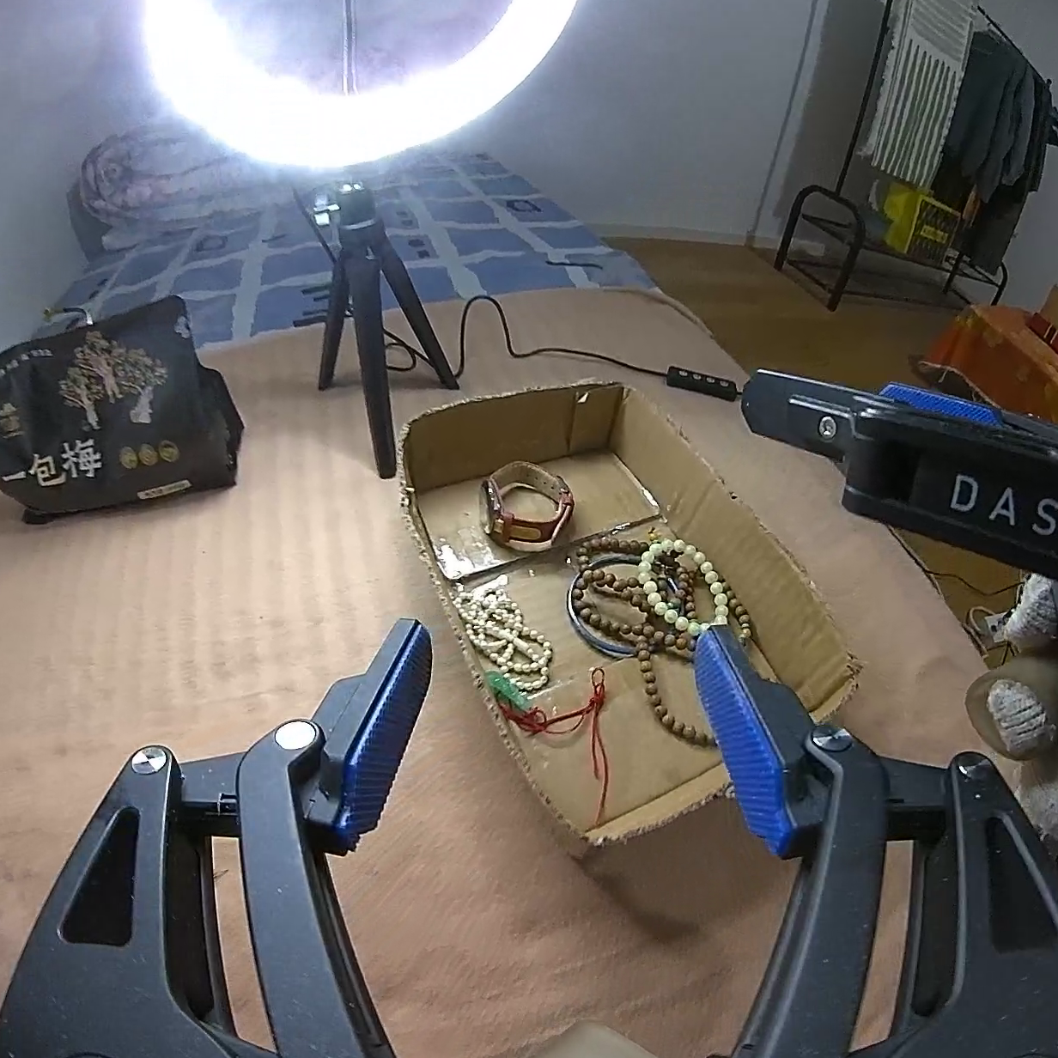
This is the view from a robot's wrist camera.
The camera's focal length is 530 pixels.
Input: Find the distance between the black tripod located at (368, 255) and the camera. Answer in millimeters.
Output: 306 millimeters.
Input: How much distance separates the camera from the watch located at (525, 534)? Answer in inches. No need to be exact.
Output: 12 inches.
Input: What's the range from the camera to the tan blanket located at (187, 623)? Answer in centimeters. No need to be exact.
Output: 26 centimeters.
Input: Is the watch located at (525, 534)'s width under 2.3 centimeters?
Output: Nope.
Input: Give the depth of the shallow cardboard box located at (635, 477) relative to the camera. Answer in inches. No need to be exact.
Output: 15 inches.
